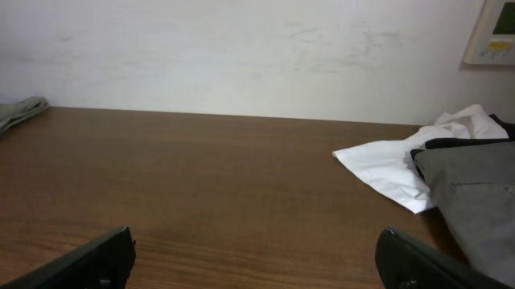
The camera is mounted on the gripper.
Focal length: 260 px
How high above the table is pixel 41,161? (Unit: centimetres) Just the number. 0.0
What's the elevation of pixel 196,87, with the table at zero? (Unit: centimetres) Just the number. 6.8
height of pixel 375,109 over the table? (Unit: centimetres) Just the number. 3.0
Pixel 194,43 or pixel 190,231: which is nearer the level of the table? pixel 190,231
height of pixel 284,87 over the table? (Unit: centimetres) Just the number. 7.5
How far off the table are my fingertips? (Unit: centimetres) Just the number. 17.6
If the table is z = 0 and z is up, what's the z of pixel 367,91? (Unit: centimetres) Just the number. 7.2
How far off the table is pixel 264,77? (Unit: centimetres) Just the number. 9.7
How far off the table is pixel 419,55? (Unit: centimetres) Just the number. 15.3
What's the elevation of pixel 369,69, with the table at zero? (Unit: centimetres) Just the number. 12.1
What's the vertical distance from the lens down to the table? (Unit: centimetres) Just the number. 25.3
